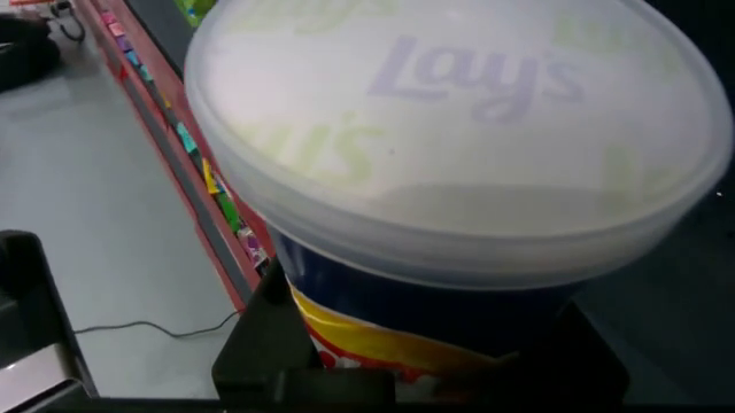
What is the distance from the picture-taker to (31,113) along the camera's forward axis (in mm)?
1778

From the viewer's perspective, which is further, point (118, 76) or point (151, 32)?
point (118, 76)

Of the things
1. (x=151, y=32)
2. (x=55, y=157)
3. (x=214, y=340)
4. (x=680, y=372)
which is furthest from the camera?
(x=55, y=157)

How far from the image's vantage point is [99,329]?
119.5 centimetres

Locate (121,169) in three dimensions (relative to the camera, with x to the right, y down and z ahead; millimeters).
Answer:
(-1037, -163, 1592)

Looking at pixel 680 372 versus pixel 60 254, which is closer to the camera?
pixel 680 372

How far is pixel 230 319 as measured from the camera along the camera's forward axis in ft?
3.95

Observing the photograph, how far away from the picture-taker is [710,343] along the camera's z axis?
271 mm

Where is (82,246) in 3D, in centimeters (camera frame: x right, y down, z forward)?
(-103.8, 13.9, 137.6)

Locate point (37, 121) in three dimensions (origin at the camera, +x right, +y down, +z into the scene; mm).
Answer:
(-1526, -403, 1748)

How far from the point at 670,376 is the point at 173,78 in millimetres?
586

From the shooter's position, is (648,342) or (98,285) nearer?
(648,342)

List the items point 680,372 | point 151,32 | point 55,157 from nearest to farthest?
1. point 680,372
2. point 151,32
3. point 55,157

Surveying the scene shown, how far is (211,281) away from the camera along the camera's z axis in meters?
1.29

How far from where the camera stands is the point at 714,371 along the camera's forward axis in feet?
0.85

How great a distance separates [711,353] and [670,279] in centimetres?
5.8

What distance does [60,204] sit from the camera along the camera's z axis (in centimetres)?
147.9

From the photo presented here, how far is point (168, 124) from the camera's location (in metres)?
1.06

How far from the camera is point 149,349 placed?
115.5 cm

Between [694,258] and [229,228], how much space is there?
2.579 feet

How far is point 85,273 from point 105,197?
0.34 meters

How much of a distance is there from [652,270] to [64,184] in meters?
1.92

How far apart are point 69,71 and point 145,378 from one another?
1764 millimetres
